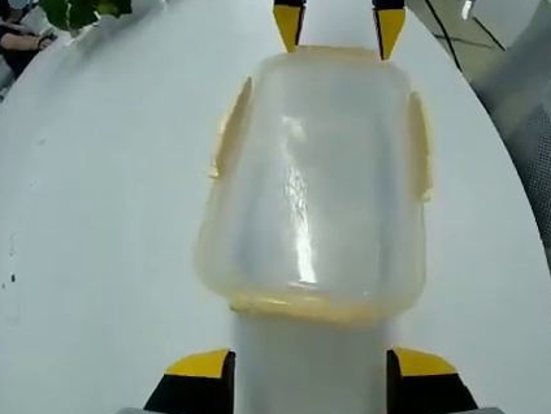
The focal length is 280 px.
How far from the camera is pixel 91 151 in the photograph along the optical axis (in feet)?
0.914

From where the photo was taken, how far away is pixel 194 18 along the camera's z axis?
15.46 inches

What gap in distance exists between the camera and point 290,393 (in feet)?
0.491

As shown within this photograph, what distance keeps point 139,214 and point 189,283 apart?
0.271 feet

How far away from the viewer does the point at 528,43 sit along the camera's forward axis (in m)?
0.160

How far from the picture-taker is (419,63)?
269mm

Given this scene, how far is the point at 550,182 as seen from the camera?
20.4cm

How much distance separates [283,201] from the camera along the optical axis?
20.4 cm

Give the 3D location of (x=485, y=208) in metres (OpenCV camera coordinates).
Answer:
(0.174, -0.001, 0.182)

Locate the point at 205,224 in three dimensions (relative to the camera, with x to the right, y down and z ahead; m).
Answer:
(-0.054, 0.013, 0.208)

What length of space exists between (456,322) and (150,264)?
23.7 cm

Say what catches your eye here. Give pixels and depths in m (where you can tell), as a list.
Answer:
- container (315, 181): 0.207 m
- table (83, 233)

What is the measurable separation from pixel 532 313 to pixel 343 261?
0.560ft

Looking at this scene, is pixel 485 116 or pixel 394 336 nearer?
pixel 394 336

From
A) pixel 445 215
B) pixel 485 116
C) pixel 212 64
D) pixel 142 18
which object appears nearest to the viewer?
pixel 445 215

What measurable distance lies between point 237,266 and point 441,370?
5.74 inches

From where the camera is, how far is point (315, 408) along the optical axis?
0.143 metres

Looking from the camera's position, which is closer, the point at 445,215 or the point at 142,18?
the point at 445,215
